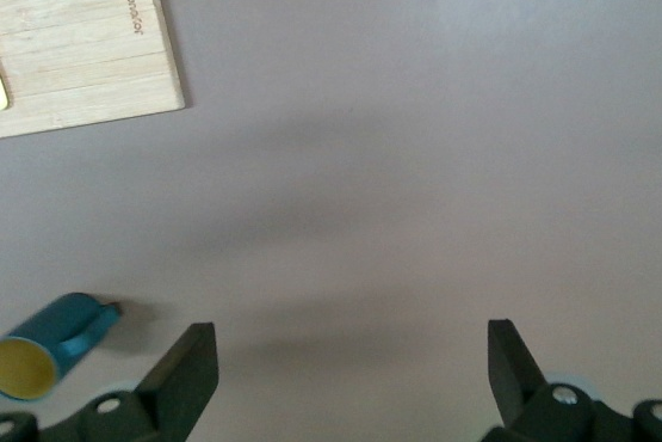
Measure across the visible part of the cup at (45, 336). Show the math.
Physical size ≈ 7.2 cm
Edge pixels: (29, 319), (74, 366)
Size in the image = sqrt((74 - 29)^2 + (366 - 319)^2) = 65 px
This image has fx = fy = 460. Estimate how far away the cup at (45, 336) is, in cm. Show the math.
Depth = focal length * physical size / size in the image = 460 * 7.2 / 65 = 51.0 cm
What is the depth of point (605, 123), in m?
0.508
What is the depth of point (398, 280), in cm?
56.0
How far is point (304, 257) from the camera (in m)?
0.559
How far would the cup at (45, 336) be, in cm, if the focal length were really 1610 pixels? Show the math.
Depth = focal length * physical size / size in the image = 1610 * 7.2 / 65 = 178.3 cm
